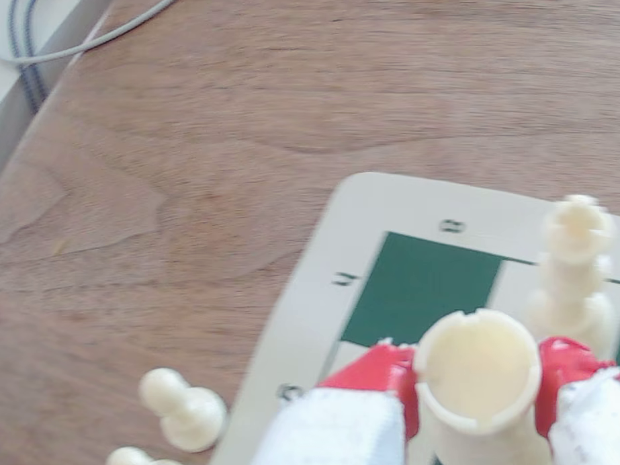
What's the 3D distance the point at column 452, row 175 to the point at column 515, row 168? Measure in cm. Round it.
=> Around 2 cm, point to point.
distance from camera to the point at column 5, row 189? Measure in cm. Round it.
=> Estimated at 30 cm.
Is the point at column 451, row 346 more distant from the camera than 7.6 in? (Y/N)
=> N
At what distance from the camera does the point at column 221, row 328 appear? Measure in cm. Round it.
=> About 25 cm from the camera.
